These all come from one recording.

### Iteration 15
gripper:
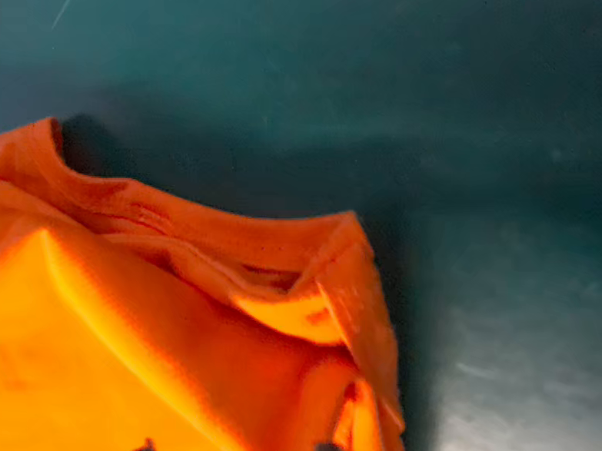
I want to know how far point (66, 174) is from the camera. 176 millimeters
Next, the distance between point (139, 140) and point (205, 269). 63 millimeters

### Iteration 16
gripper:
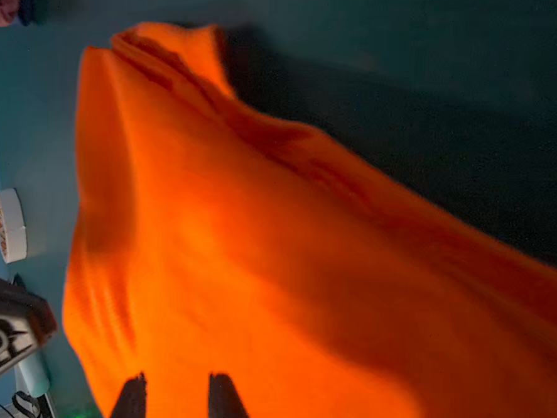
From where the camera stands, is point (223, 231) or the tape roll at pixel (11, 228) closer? Point (223, 231)
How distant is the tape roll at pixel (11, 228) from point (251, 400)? 469 millimeters
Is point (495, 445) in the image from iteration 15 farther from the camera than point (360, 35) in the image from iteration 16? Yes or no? Yes
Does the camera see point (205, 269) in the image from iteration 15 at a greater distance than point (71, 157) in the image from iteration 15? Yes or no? No
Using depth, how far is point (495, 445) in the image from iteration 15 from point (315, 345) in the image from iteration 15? 48 millimeters
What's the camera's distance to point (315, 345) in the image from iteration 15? 129 millimeters
